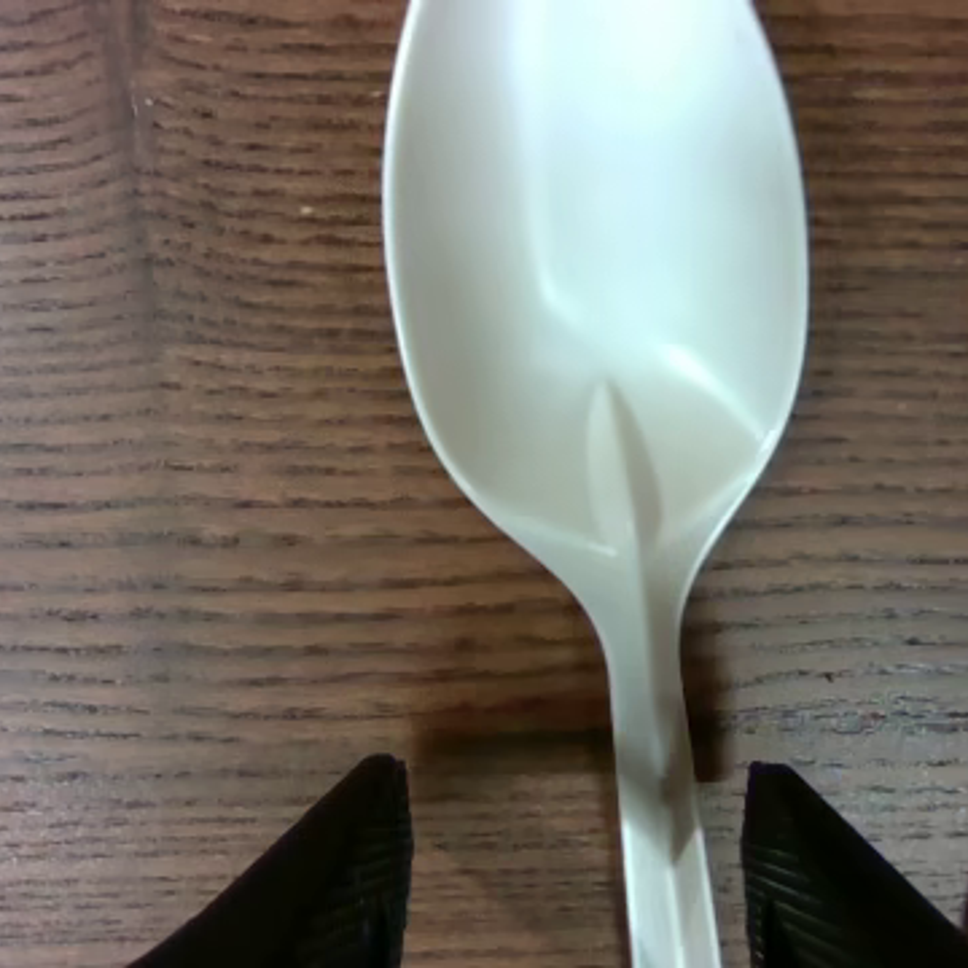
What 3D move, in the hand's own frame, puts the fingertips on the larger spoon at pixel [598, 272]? 0.2 centimetres to the right, 5.4 centimetres up and 1.3 centimetres forward
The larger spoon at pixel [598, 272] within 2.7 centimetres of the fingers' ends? Nope
